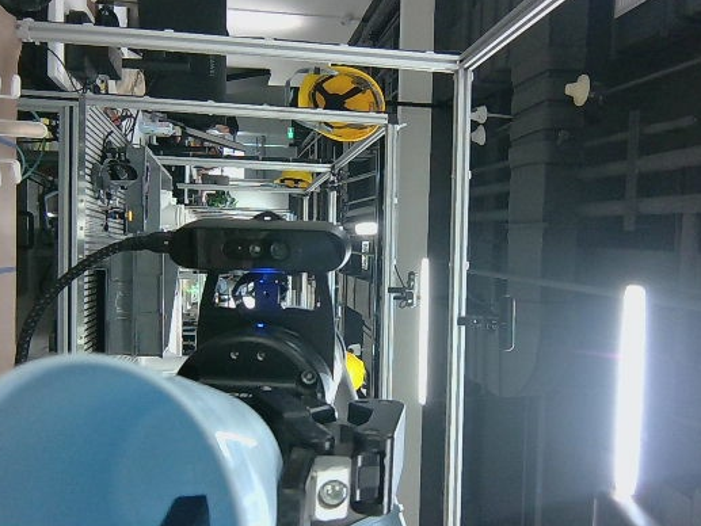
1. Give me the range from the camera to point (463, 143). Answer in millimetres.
~1351 mm
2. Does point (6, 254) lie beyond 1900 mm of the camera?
no
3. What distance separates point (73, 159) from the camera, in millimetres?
~1807 mm
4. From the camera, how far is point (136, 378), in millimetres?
~166 mm
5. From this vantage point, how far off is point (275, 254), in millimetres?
~289 mm
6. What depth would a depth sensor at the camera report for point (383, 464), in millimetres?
~222 mm
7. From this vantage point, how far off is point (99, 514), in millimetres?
~183 mm
